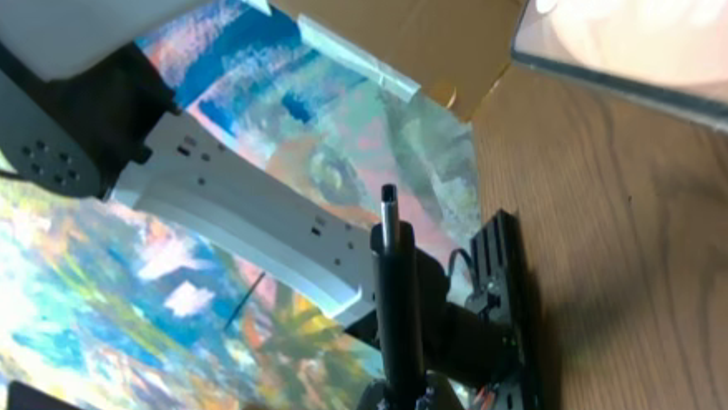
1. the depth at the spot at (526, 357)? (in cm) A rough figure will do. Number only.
45
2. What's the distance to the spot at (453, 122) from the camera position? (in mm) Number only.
986
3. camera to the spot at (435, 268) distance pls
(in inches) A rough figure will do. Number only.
17
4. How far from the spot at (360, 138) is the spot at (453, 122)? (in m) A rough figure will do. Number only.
0.18
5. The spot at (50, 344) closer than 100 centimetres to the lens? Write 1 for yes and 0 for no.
0
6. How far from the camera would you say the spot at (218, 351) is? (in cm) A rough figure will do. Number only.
145
